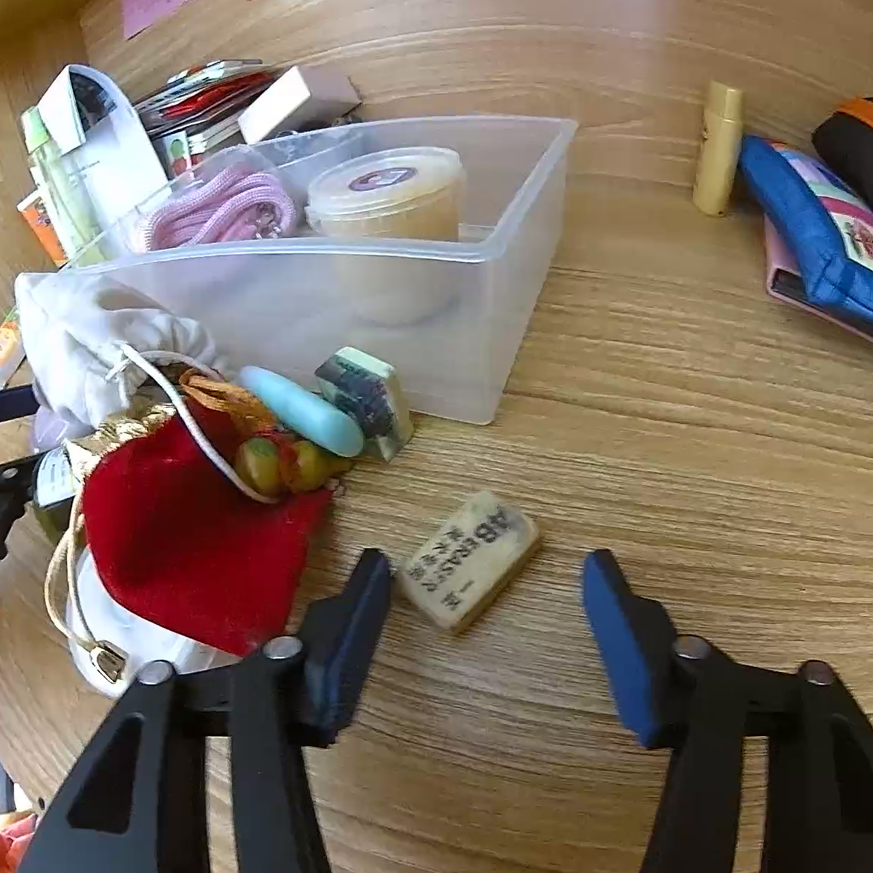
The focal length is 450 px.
Would a coin placed midway between the small tan block @ (488, 539) and the blue pouch be on the left of the blue pouch in the photo?
yes
If the small tan block @ (488, 539) is to end up where the blue pouch is now, must it go right or left in the camera view?
right
Dragging both straight at the camera, does the small tan block @ (488, 539) reach it before the small yellow bottle @ (723, 108)?
yes
A shout from the camera bounces off each object. Which of the small yellow bottle @ (723, 108) or the small tan block @ (488, 539) sends its echo back quicker?
the small tan block
